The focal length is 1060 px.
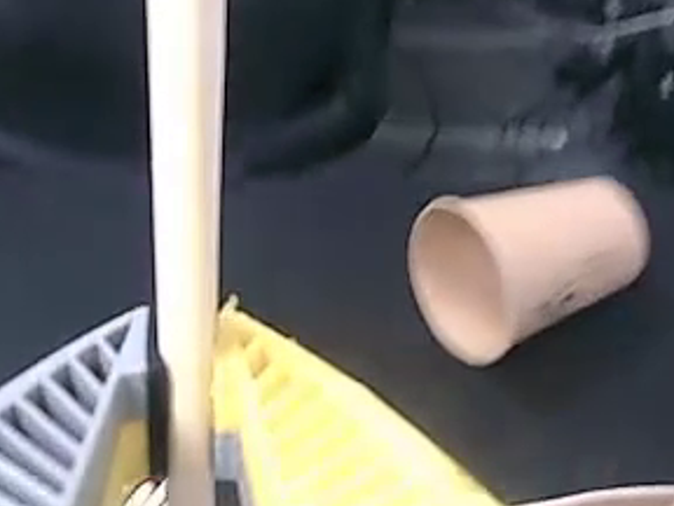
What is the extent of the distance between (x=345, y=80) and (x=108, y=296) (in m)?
0.488

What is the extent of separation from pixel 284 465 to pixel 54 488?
22mm

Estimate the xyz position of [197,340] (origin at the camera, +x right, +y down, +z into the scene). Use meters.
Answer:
(-0.016, 0.010, 0.122)

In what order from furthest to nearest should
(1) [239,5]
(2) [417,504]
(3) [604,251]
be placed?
(1) [239,5] → (3) [604,251] → (2) [417,504]

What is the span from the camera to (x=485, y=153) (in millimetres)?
1650

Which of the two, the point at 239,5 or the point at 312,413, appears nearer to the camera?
the point at 312,413

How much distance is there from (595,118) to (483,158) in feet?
0.671

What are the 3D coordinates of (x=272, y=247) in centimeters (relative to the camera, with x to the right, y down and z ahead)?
(-3.3, -0.3, 55.1)

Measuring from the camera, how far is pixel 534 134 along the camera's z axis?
1689 millimetres

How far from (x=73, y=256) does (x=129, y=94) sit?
15.37 inches

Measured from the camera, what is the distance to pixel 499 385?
1.670 ft

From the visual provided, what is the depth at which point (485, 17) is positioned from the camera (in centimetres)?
186.5

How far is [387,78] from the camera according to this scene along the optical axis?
99.0 cm

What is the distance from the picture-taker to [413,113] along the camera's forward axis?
5.594 ft

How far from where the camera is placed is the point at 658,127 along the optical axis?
156.0 centimetres

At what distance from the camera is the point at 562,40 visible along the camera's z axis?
5.986ft

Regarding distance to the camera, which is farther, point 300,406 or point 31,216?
point 31,216

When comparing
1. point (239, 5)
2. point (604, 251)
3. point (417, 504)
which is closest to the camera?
point (417, 504)

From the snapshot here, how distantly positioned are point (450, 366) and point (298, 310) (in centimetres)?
7.7

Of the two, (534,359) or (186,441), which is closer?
(186,441)

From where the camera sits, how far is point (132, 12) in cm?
82.9

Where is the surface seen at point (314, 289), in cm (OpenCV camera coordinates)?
(-1.1, 1.8, 53.6)

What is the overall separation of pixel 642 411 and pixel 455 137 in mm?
1196
